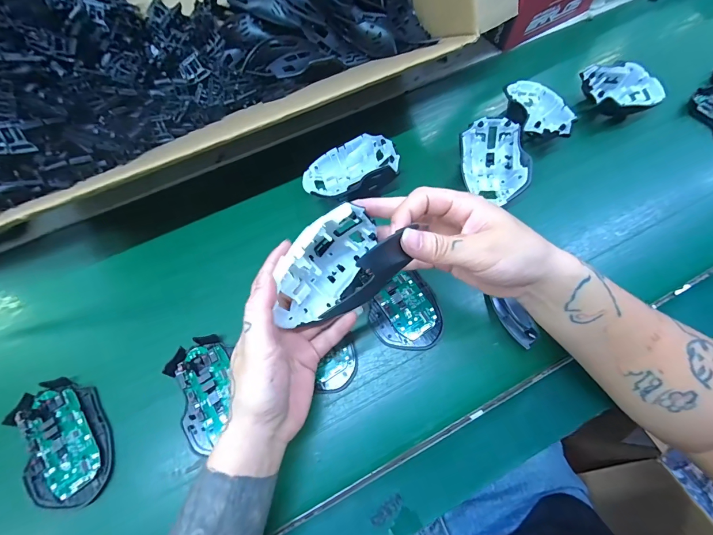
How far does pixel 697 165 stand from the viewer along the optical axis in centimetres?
41.9

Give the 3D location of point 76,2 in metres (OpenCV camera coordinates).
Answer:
(-0.286, -0.271, 0.335)

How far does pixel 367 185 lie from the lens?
14.91 inches

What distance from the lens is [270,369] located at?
224 mm

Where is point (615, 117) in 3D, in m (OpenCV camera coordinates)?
(0.358, -0.207, 0.453)

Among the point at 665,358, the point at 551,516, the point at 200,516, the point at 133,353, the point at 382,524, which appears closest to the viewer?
the point at 200,516

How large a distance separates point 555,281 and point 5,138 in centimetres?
46.4

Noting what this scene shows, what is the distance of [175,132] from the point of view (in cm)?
36.5

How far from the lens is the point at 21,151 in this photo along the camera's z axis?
0.949ft

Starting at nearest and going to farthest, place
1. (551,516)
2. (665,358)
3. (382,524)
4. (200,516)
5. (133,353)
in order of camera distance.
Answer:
(200,516) → (665,358) → (382,524) → (551,516) → (133,353)

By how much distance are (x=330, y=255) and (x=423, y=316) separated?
12.0cm

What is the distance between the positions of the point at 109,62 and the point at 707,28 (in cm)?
121.8

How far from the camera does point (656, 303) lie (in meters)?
0.360

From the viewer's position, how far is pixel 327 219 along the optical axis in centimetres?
25.5

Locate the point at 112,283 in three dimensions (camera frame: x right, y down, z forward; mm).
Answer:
(-340, 23, 456)

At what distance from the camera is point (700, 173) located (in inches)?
16.15

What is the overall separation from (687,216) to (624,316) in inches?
9.74

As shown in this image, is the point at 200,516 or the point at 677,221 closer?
the point at 200,516

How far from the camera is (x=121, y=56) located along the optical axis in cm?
35.4

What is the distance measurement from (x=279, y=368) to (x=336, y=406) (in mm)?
115

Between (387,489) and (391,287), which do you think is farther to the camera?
(391,287)

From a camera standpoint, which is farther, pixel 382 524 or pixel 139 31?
pixel 139 31

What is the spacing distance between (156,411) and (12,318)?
0.234 m
